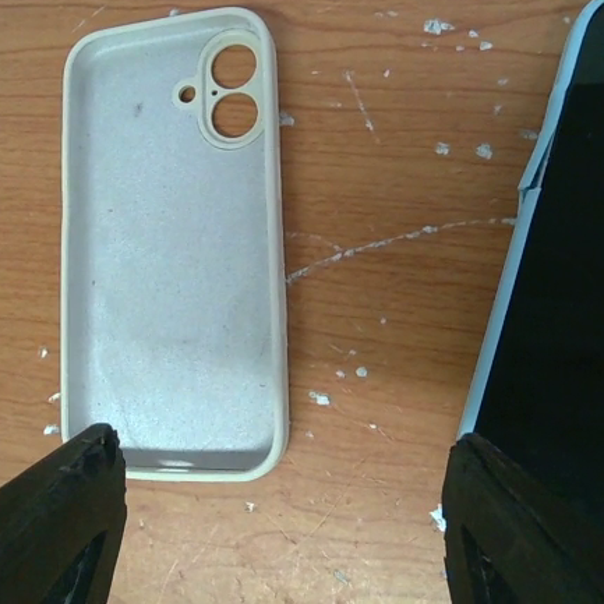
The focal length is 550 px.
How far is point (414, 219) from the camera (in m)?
0.169
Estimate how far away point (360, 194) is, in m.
0.174
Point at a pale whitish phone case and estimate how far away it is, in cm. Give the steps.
Pixel: (173, 296)
Edge pixels: (175, 17), (175, 479)
Size in pixels = 479 - 17 = 462 px
True size ~ 15.1 cm
Depth = focal length * true size / size in pixels = 550 * 15.1 / 462 = 18.0 cm
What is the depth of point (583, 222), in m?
0.147
